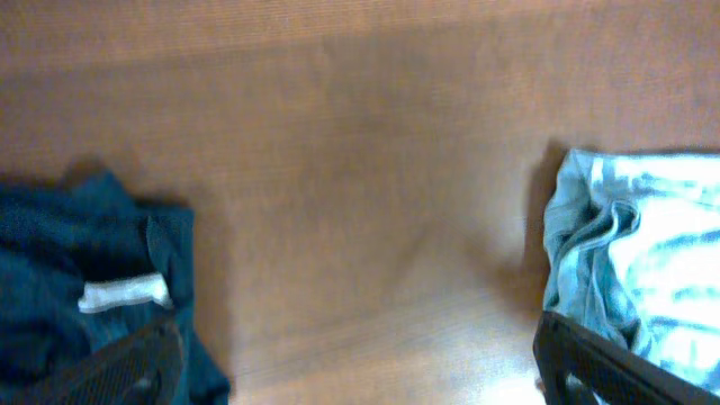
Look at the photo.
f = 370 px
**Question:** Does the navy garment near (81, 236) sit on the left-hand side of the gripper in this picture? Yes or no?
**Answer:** Yes.

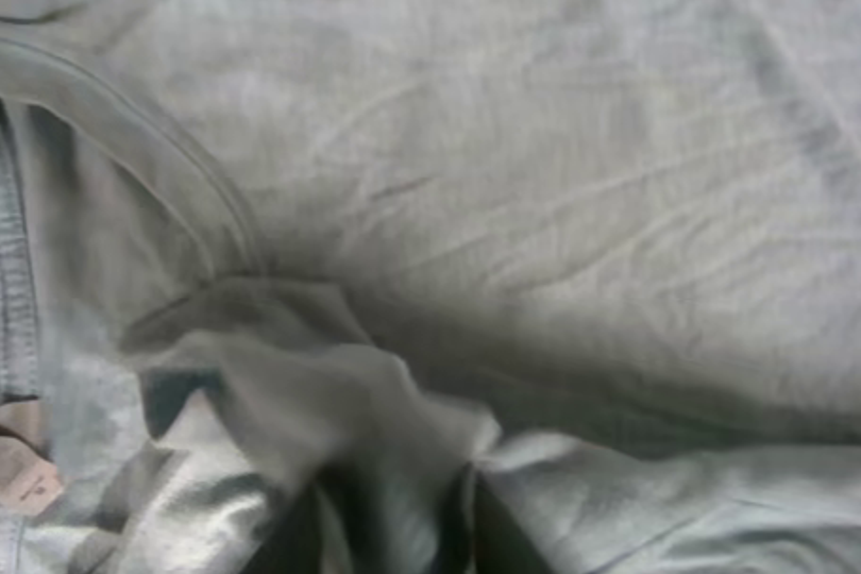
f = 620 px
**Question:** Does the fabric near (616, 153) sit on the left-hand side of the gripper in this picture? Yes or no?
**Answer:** No.

